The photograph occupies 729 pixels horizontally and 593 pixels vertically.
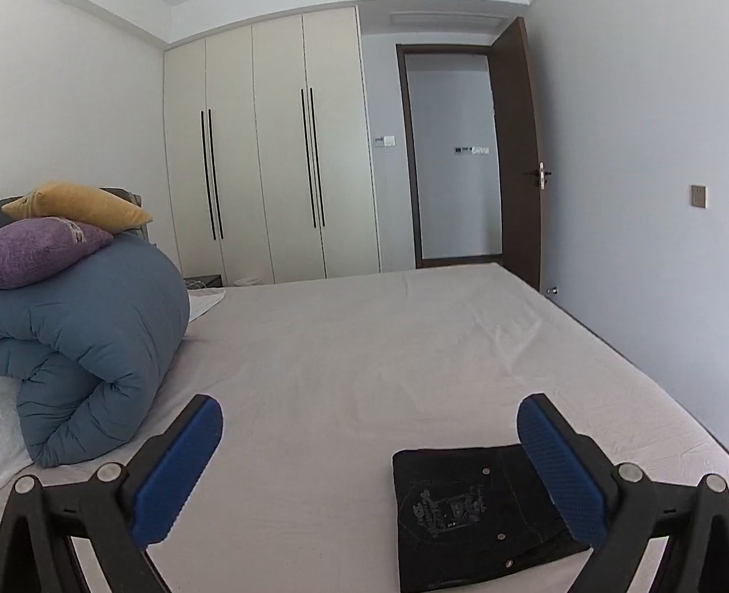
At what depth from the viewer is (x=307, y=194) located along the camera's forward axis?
2384 mm

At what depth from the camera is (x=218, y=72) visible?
2.036m

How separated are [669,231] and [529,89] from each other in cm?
129.2

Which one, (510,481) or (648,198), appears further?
(648,198)

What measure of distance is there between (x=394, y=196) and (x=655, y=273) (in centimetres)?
201.9

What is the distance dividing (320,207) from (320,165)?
0.972 ft

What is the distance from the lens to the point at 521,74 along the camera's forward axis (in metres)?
1.891

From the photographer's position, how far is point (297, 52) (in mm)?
1992

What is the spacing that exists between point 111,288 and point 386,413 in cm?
69.2

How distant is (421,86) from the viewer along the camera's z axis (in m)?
2.978

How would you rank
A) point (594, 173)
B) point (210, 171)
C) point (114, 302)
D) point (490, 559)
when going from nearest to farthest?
1. point (490, 559)
2. point (114, 302)
3. point (594, 173)
4. point (210, 171)

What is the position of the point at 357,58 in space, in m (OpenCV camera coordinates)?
(-0.050, -1.577, 2.016)

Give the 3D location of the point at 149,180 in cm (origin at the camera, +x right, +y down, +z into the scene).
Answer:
(-152.3, -80.7, 212.1)

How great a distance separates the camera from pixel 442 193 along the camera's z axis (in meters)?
3.396

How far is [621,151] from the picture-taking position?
137.3cm

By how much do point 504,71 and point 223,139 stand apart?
2110 millimetres

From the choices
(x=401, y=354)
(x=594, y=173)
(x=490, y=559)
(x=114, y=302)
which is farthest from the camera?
(x=594, y=173)

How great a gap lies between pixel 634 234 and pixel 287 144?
218.8 cm

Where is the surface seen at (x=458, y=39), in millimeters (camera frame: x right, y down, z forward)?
(792, -2152, 2381)

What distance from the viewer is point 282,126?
220.3 centimetres

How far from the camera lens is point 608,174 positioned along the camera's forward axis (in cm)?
151.9

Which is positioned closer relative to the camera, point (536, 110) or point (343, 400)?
point (343, 400)

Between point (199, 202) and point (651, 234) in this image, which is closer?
point (651, 234)
